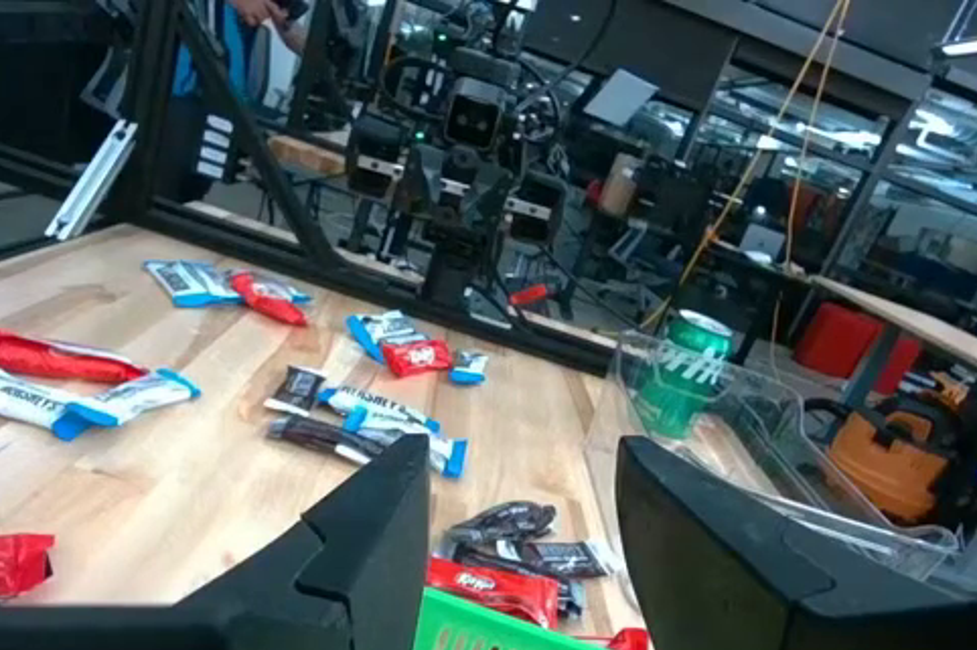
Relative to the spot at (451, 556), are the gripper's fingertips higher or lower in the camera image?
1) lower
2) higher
2) higher
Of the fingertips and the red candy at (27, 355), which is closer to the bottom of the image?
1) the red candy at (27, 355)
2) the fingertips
2) the fingertips
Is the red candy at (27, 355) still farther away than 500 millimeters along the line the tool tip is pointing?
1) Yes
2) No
2) No
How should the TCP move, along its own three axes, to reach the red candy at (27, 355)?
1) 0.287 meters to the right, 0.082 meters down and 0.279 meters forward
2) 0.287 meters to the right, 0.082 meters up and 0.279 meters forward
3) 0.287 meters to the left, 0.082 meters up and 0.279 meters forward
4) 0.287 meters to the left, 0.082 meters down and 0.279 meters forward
4) 0.287 meters to the left, 0.082 meters down and 0.279 meters forward
